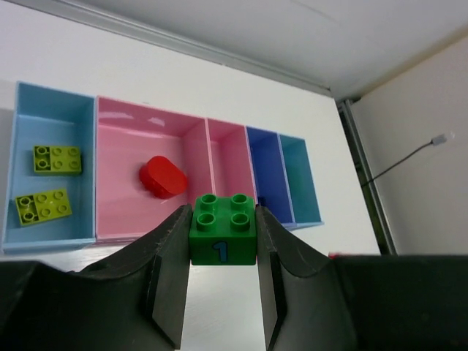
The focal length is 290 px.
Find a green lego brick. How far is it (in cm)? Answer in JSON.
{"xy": [223, 235], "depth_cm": 12.8}
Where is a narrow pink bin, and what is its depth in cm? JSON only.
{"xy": [230, 157], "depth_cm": 48.8}
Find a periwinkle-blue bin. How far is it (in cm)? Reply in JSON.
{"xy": [265, 161], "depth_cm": 52.8}
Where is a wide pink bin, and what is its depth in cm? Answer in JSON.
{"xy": [124, 139], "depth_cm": 40.7}
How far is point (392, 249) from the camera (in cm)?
90.2
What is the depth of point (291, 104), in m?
0.70
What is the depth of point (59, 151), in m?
0.33
